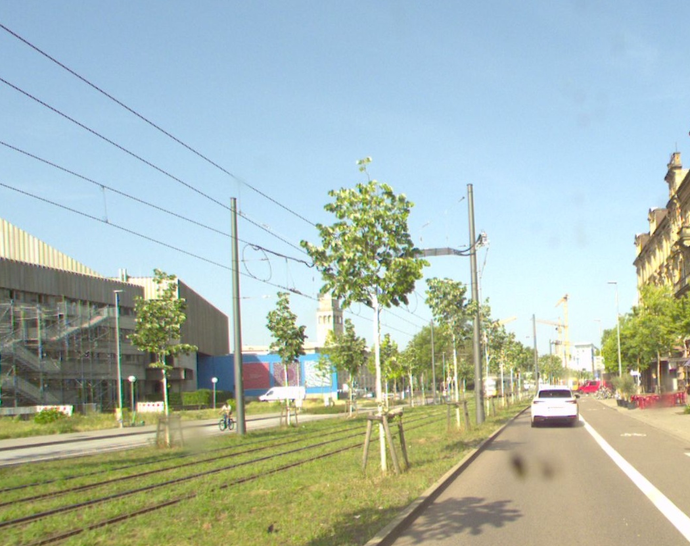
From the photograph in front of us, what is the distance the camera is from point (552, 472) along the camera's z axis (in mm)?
10243

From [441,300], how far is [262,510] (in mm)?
13047

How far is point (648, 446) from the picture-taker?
1399 cm

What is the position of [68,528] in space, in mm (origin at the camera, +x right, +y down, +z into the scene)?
(-3302, 3190, 8895)

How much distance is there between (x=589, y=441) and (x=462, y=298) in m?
6.72

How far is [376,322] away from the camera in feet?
38.4

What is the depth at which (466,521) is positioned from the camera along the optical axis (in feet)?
22.4

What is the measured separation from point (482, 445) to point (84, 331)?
73.6 metres

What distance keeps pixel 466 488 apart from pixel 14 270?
240ft

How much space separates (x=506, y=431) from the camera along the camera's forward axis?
67.1 feet

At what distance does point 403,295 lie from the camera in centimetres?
1183

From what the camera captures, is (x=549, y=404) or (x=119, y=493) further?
(x=549, y=404)

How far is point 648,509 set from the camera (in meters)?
6.77

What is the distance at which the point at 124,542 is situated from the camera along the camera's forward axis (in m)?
7.37

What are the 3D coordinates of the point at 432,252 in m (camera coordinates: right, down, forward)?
(3.71, -0.89, 26.99)

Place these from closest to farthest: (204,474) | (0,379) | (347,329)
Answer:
1. (204,474)
2. (347,329)
3. (0,379)

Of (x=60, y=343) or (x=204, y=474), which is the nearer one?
(x=204, y=474)

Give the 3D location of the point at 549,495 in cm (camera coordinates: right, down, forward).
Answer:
(275, 300, 816)

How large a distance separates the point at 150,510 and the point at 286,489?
1.85 m

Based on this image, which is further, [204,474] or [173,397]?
[173,397]

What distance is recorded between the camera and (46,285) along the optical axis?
77.9m

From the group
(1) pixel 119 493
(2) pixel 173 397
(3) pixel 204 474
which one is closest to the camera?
(1) pixel 119 493

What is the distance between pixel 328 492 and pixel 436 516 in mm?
2842
